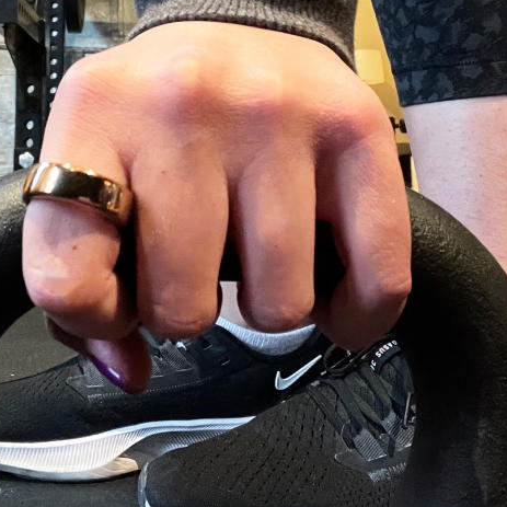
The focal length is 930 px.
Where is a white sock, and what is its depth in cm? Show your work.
Location: (262, 337)
Opposite edges: (222, 302), (296, 348)
Span in the image = sqrt((296 - 222)**2 + (348 - 302)**2) = 87 px
Actual span ~ 4.0 cm
Distance from the camera = focal length * actual span / span in the image = 930 * 4.0 / 87 = 42.8 cm
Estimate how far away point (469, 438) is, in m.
0.237
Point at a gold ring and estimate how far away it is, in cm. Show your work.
Location: (79, 189)
Opposite edges: (29, 174), (131, 205)
Span in the image = sqrt((131 - 29)**2 + (205 - 174)**2) = 107 px
Actual span ~ 2.4 cm
Distance from the camera = focal length * actual span / span in the image = 930 * 2.4 / 107 = 20.9 cm
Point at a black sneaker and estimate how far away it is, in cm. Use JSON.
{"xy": [131, 425], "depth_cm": 42.8}
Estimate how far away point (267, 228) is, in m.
0.214
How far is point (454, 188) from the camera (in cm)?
38.2
